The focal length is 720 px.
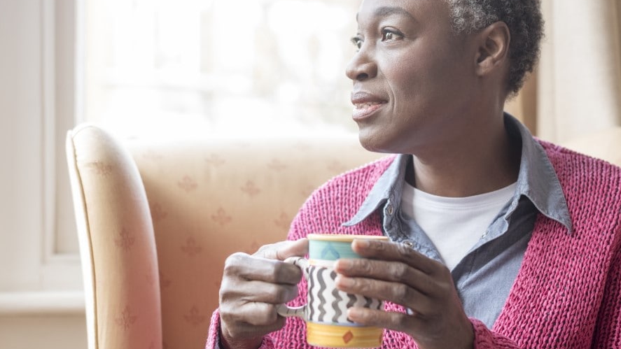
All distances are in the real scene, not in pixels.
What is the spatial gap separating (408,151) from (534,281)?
283 millimetres

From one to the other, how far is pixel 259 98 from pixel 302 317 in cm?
137

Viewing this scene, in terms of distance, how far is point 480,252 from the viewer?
118cm

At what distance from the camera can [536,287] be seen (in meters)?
1.12

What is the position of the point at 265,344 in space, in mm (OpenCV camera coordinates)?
(-66, 251, 1071)

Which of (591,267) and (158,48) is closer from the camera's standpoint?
(591,267)

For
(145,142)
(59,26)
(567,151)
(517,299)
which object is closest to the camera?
(517,299)

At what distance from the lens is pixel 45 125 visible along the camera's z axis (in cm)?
187

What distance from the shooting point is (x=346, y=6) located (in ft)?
7.44

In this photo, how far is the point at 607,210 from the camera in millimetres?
1170

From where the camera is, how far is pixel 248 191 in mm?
1582

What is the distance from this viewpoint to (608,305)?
1130 millimetres

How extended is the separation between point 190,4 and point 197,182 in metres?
0.75

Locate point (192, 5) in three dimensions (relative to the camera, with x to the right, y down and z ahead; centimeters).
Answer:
(-35, -49, 210)

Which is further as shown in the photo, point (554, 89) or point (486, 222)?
point (554, 89)

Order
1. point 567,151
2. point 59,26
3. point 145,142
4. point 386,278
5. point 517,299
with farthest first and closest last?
1. point 59,26
2. point 145,142
3. point 567,151
4. point 517,299
5. point 386,278

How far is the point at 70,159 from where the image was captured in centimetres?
131

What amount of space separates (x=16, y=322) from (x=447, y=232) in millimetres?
1166

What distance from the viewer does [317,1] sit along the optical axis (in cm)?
223

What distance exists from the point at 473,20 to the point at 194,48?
3.57 ft

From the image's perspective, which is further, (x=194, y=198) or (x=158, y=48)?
(x=158, y=48)

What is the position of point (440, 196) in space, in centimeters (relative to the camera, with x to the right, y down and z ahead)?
(23, 4, 128)

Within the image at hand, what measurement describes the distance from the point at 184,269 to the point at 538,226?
2.40 feet
